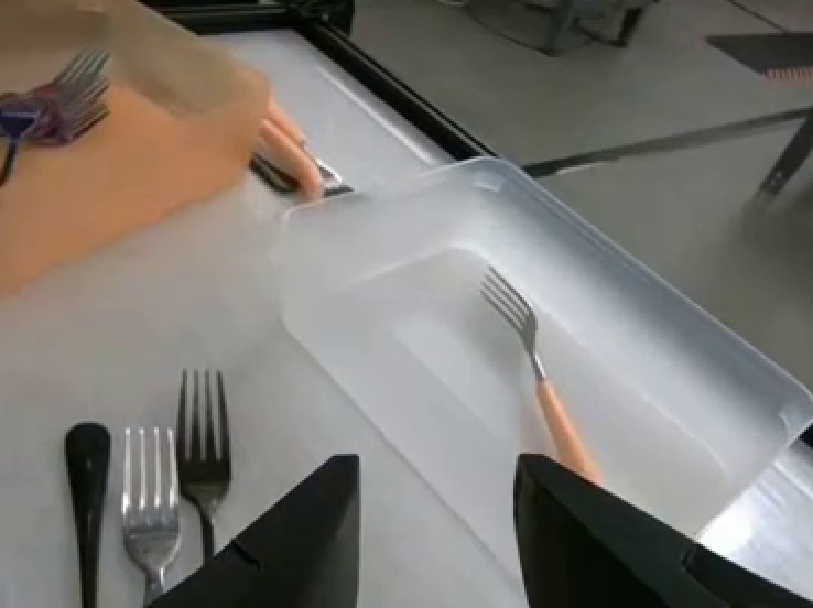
[request] Is the orange-handled fork at (505, 298) further left than the gripper is? True or false?
[reply] false
[request] Tell me which way, left or right, the TCP should go for the dark fork at (201, 430).
[reply] left
[request] How far is it, along the gripper's heading, from the fingertips to the dark fork at (201, 430)? No need to be exact. Spell it out.
[reply] twenty-two centimetres
[request] how far forward along the gripper's axis is the orange-handled fork at (505, 298) relative to the finger tips
No need to be exact. Spell it out.
[reply] thirty-six centimetres
